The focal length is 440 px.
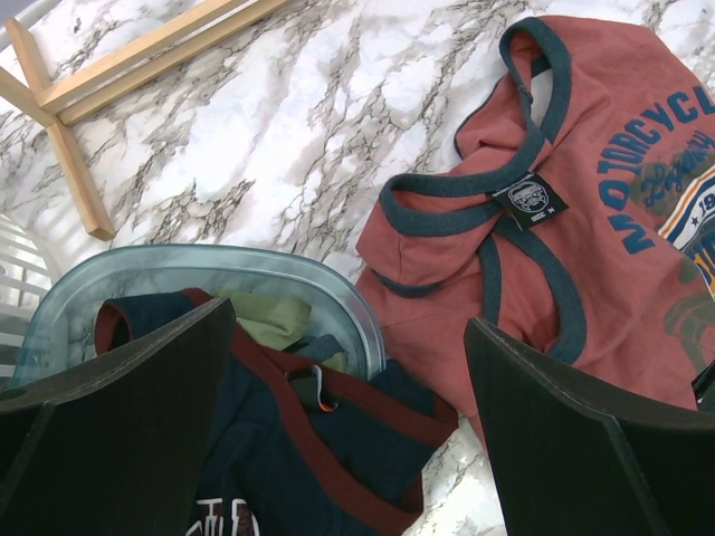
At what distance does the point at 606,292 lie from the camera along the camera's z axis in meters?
0.277

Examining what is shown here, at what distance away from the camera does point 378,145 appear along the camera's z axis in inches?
15.78

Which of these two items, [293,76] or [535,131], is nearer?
[535,131]

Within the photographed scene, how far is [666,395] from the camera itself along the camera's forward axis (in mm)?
276

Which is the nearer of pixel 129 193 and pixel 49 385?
pixel 49 385

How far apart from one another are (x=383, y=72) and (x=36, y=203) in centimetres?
36.0

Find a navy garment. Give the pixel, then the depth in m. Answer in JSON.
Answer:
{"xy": [303, 447], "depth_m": 0.267}

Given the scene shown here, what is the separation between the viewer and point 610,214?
28.0 cm

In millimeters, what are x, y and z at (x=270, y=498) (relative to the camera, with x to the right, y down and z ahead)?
(-55, 139, 268)

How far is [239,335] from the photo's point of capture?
0.318m

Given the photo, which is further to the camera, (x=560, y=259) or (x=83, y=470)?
(x=560, y=259)

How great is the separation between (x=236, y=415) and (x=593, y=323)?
245 mm

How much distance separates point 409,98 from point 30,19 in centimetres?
43.2

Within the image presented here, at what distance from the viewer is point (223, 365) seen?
0.147 m

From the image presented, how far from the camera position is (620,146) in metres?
0.321

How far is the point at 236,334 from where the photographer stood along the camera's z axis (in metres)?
0.318

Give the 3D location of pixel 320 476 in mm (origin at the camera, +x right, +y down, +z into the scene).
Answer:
(-24, 119, 255)

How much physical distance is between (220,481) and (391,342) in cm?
14.7
